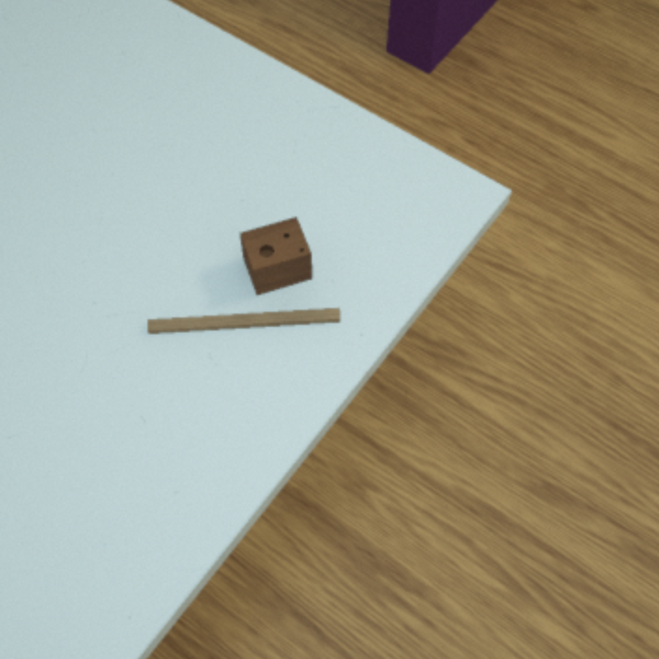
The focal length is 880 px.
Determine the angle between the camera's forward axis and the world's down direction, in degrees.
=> Around 28 deg
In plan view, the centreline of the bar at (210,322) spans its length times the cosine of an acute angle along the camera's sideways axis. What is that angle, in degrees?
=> Around 4 deg
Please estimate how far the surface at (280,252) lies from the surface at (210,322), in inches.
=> Around 4.2 inches
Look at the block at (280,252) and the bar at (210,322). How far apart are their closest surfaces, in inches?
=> Around 1.0 inches
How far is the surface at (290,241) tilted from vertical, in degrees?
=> Around 89 deg
